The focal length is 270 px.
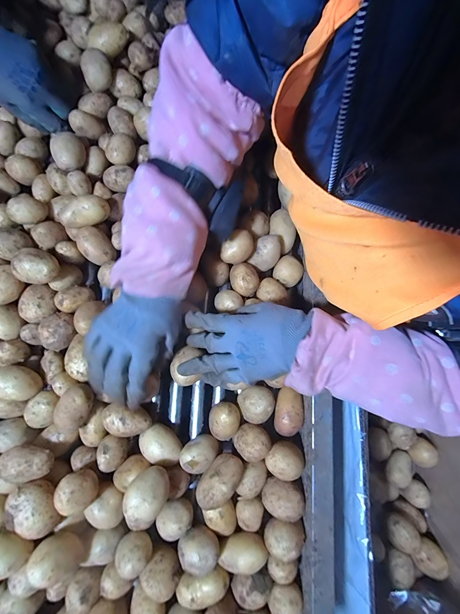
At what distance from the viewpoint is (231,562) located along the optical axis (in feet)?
1.029

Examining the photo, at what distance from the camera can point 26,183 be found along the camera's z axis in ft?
1.416

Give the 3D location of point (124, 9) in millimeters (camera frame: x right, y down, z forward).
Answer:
(-173, -485, 441)

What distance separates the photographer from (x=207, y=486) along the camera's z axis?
12.21 inches

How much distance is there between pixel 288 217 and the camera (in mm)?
394

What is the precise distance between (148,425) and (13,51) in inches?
20.53

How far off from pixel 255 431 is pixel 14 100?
1.842 feet

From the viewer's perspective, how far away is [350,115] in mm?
144

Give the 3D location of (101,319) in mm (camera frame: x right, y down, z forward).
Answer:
(-153, 15, 322)

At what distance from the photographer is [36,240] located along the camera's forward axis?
39.2cm

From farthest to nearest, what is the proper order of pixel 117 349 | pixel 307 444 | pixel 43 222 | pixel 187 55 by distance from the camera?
pixel 43 222 → pixel 307 444 → pixel 117 349 → pixel 187 55

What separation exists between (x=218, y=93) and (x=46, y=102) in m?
0.312

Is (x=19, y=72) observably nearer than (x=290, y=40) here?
No

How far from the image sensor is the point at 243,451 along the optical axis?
33.0cm

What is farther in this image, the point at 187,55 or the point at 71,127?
the point at 71,127

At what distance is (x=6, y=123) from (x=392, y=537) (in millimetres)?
955

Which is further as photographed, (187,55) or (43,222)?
(43,222)

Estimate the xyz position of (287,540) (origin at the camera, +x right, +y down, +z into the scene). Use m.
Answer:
(0.065, 0.266, 0.308)

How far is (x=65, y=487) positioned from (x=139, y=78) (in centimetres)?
62.2

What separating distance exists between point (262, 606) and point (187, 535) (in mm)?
115

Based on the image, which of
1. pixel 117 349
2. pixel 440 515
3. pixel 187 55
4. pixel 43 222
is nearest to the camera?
pixel 187 55

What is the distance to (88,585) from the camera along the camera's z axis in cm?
31.1

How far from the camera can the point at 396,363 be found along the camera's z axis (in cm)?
24.1
